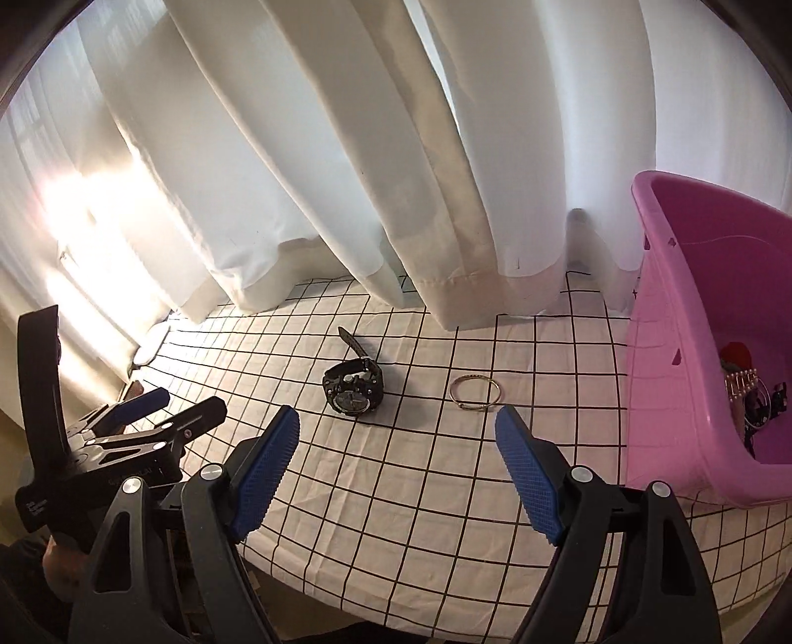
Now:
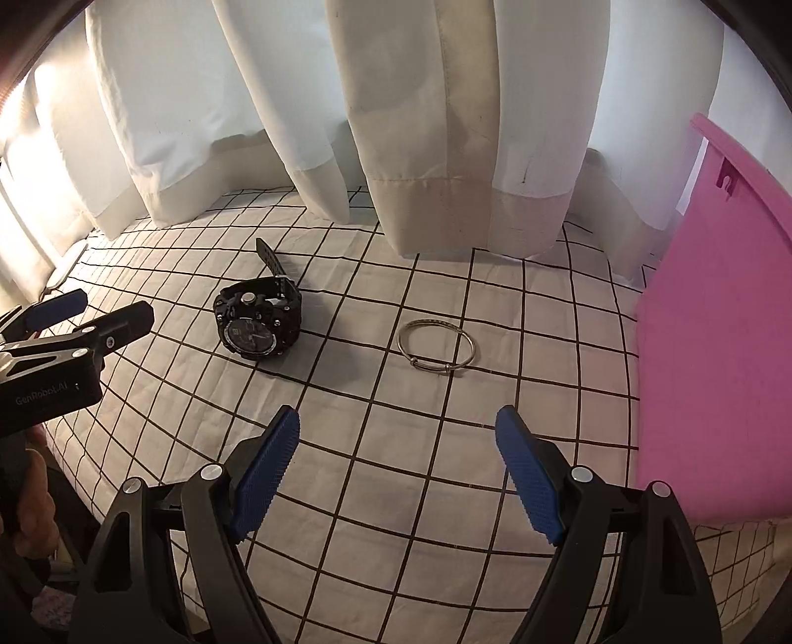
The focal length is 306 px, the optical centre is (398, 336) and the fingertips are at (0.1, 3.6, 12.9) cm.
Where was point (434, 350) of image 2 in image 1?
[474, 395]
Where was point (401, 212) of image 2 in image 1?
[440, 302]
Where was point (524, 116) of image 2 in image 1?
[507, 225]
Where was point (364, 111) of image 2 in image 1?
[400, 238]
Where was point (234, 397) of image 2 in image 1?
[343, 442]
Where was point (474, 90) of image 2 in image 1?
[469, 215]
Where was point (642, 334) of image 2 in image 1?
[631, 355]
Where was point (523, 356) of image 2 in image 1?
[535, 391]
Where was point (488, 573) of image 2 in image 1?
[517, 539]
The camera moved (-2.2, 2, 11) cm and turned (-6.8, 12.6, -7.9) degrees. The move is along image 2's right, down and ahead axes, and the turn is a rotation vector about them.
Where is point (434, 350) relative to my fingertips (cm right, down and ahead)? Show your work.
In image 1: (474, 395)
Lens distortion: too large to triangulate
Depth by eye ≈ 21.2 cm
Right of the camera = (x - centre x) · depth / focal length = (434 - 398) · 21.2 / 306 = 2.5 cm
Down from the camera = (y - centre y) · depth / focal length = (350 - 336) · 21.2 / 306 = 1.0 cm
Offset = (right, down, depth) - fingertips = (2.5, 1.0, 21.2) - (0.1, 3.6, 12.9) = (2.4, -2.6, 8.3) cm
If I closed now, would that point be between the fingertips? no
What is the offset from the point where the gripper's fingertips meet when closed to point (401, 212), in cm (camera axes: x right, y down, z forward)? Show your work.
In image 1: (440, 302)
Lens distortion: too large to triangulate
Depth by eye ≈ 22.7 cm
Right of the camera ≈ 0.2 cm
Down from the camera ≈ -9.8 cm
Offset = (right, down, depth) - fingertips = (0.2, -9.8, 22.7) - (0.1, 3.6, 12.9) = (0.1, -13.4, 9.8) cm
If I closed now, would that point be between the fingertips? no
